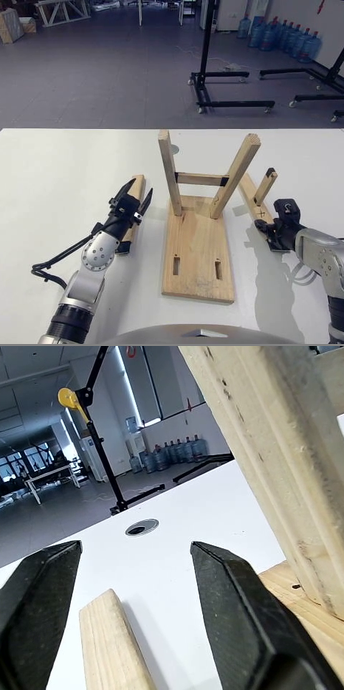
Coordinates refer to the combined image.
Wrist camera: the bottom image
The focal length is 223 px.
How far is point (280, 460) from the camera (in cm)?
8.5
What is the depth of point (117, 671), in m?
0.133
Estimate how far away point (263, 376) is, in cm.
7.1
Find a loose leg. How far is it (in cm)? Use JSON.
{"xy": [115, 637], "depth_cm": 15.5}
